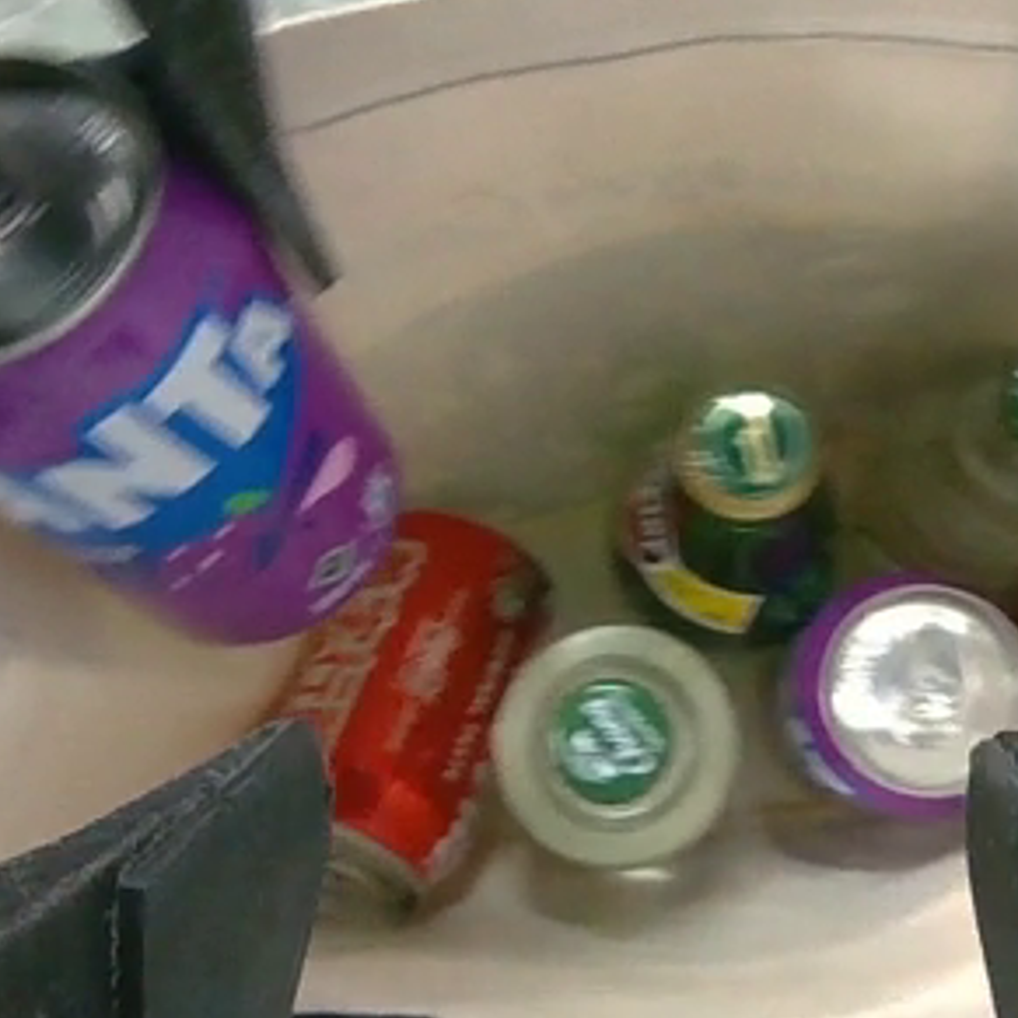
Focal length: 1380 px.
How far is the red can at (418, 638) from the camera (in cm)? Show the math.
Actual size ~ 10.4 cm
Endpoints: (339, 854), (462, 520)
Size in the image = sqrt((462 - 339)**2 + (854 - 520)**2) = 356 px
Depth = focal length * actual size / size in the image = 1380 * 10.4 / 356 = 40.3 cm
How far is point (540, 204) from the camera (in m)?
0.31
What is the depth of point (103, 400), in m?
0.20
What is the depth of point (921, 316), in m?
0.39
